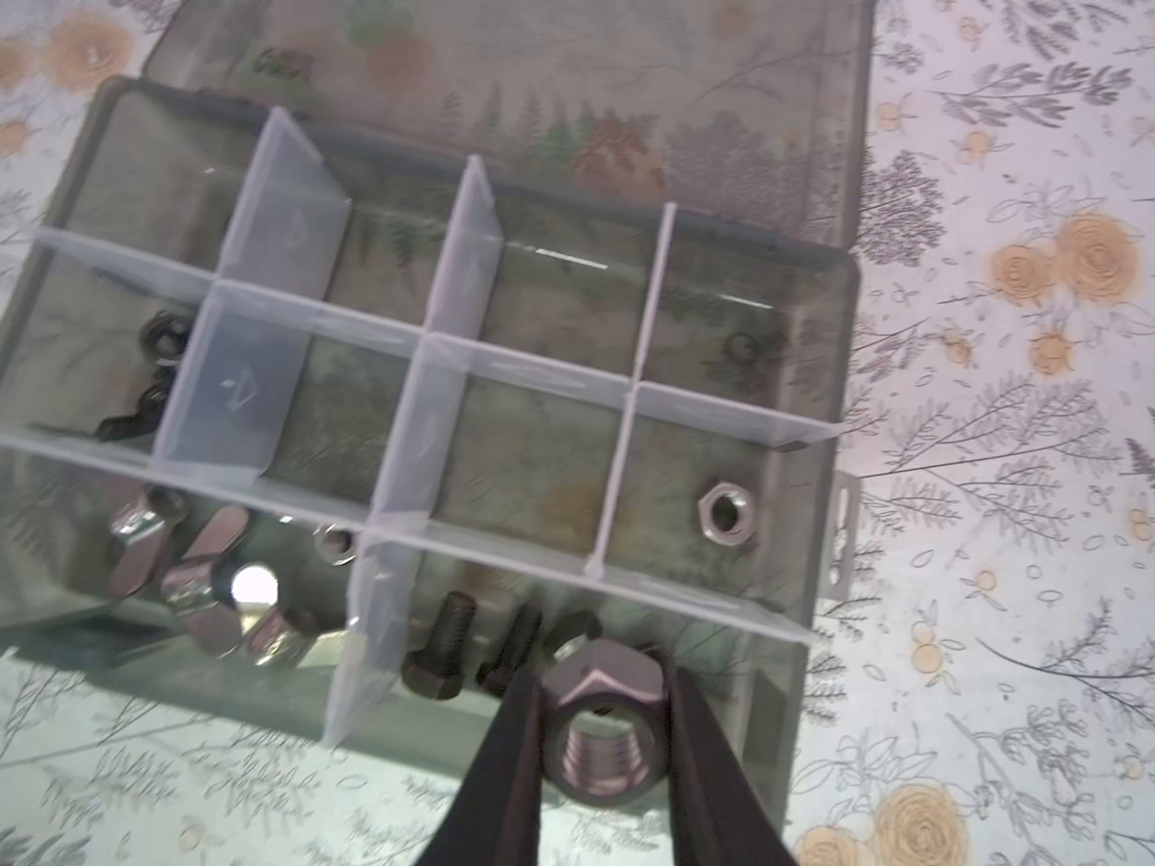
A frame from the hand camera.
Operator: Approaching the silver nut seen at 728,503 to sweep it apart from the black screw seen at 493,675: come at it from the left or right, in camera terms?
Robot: left
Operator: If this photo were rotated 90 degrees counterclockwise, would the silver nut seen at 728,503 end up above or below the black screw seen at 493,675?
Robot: above
